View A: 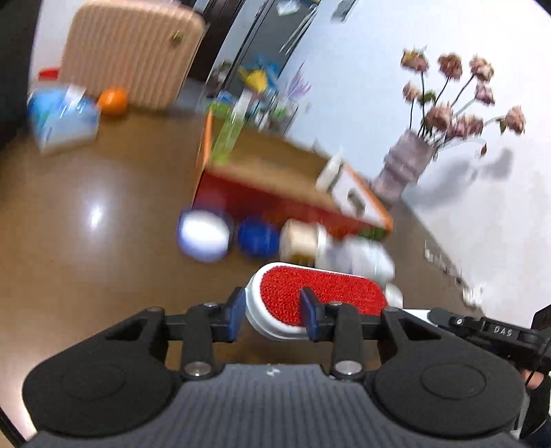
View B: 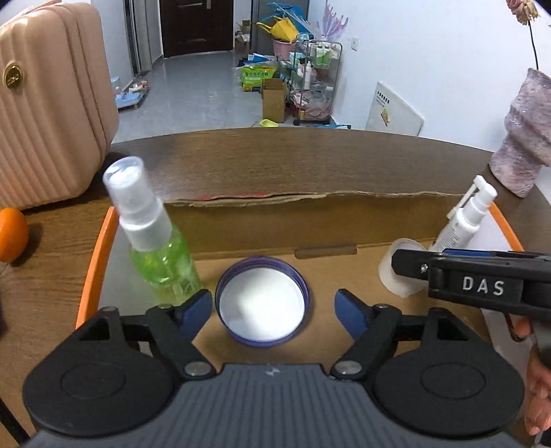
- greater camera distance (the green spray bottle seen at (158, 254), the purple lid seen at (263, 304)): the purple lid
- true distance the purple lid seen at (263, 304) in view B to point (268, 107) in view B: 1810 mm
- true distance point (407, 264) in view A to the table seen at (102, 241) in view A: 545 mm
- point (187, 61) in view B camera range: 3078 mm
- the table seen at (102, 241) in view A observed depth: 217 mm
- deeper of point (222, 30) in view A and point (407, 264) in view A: point (222, 30) in view A
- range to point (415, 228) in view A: 729 mm
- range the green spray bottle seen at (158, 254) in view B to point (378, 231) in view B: 177 mm
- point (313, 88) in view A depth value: 1860 mm
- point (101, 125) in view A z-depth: 359 mm
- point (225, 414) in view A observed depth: 43 mm
